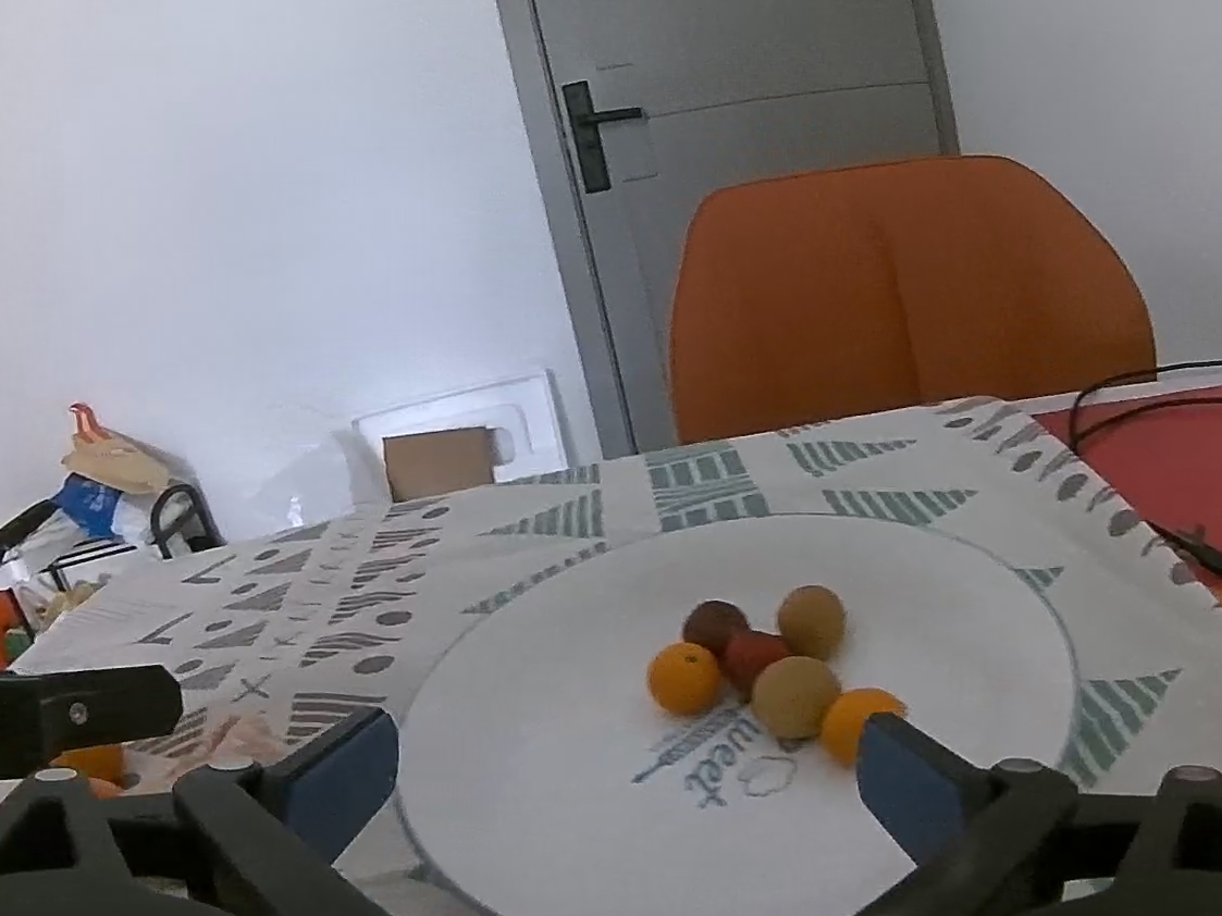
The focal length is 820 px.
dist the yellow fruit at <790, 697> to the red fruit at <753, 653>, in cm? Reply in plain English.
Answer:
A straight line from the yellow fruit at <790, 697> to the red fruit at <753, 653> would be 3 cm long.
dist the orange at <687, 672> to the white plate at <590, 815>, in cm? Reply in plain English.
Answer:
A straight line from the orange at <687, 672> to the white plate at <590, 815> would be 6 cm long.
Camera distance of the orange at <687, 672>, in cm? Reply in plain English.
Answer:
Seen from the camera, the orange at <687, 672> lies at a depth of 27 cm.
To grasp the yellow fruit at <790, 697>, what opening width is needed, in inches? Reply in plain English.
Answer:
A gripper closing on the yellow fruit at <790, 697> needs an opening of about 1 in.
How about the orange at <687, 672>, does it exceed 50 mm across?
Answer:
Nope
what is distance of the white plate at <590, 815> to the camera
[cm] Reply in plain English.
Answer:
Seen from the camera, the white plate at <590, 815> lies at a depth of 24 cm.
